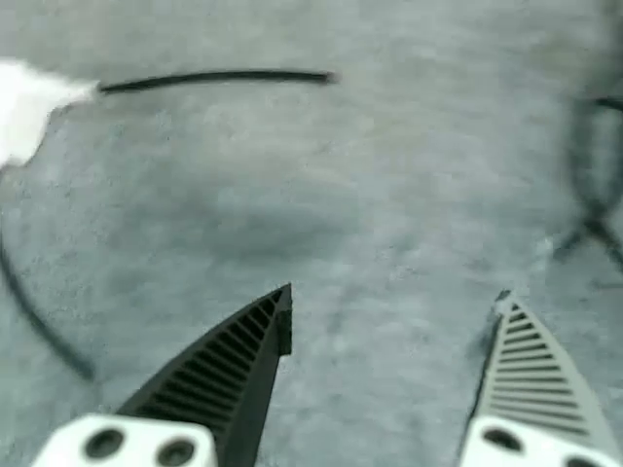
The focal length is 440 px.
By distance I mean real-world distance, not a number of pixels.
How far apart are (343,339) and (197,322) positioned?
0.225ft

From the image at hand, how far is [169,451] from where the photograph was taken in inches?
2.87

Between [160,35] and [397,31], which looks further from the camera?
[160,35]

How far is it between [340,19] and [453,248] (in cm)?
12.9

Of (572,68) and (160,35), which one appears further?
(160,35)

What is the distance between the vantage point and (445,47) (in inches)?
8.32

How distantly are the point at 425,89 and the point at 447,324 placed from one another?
0.356 feet

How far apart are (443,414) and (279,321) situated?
101 mm

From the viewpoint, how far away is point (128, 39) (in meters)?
0.248

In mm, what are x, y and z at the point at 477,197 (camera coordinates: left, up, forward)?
(-73, 16, 193)

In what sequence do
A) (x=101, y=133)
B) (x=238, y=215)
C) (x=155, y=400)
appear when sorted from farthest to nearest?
(x=101, y=133) → (x=238, y=215) → (x=155, y=400)

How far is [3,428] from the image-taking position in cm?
21.3

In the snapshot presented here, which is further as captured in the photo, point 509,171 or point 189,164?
point 189,164

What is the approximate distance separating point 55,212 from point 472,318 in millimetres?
212

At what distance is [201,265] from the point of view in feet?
0.690

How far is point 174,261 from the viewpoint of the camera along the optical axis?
8.41 inches

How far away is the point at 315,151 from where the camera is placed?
21.2 centimetres

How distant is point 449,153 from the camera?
0.199 metres

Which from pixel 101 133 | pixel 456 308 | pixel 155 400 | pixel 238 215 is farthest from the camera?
pixel 101 133

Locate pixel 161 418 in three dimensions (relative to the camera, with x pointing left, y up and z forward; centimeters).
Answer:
(2.7, -3.3, 7.9)

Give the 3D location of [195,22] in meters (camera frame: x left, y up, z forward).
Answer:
(0.063, 0.115, 0.242)

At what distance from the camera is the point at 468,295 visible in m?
0.184
